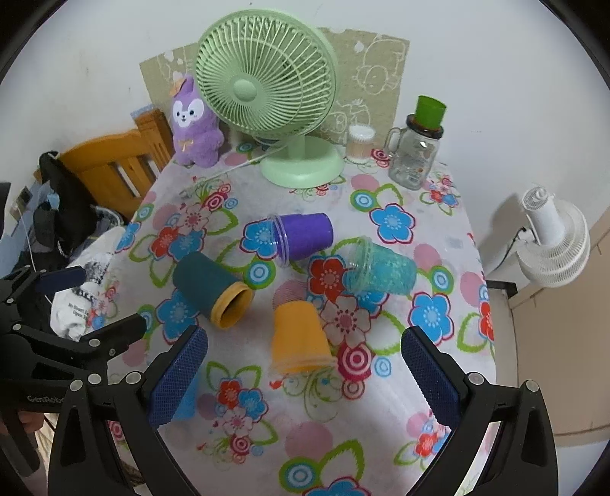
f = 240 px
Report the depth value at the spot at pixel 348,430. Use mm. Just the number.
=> 232
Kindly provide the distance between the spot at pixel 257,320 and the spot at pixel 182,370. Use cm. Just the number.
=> 23.1
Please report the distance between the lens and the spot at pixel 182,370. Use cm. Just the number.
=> 8.1
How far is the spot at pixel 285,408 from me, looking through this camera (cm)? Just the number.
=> 25.1
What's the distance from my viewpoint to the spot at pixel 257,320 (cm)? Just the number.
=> 31.0
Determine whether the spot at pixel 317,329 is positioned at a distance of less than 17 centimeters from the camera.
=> No
